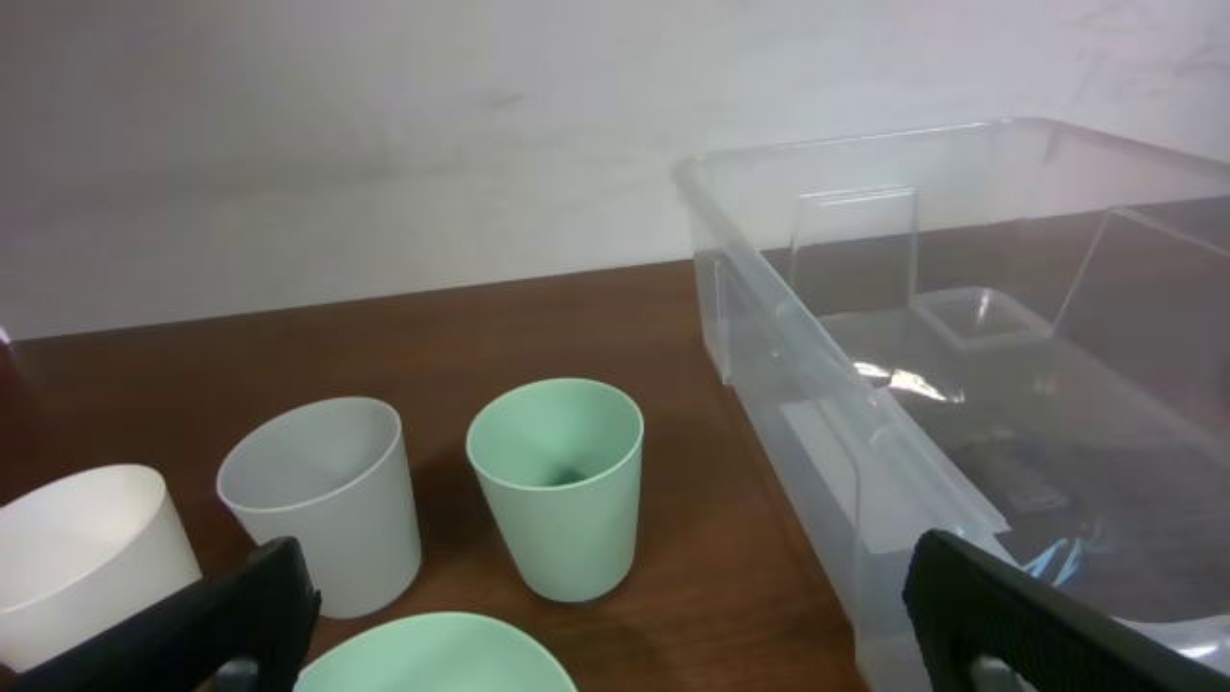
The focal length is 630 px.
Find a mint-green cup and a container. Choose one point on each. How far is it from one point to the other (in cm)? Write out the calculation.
Mint-green cup: at (558, 433), depth ≈ 31.5 cm
Container: at (963, 277), depth ≈ 45.8 cm
Offset across the image ≈ 30.1 cm
Depth offset = 45.8 − 31.5 = 14.3 cm
Total distance = √(offset across the image² + depth offset²) = √(30.1² + 14.3²) = 33.3 cm
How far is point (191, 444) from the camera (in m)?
0.433
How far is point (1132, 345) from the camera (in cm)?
36.1
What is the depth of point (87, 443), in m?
0.445
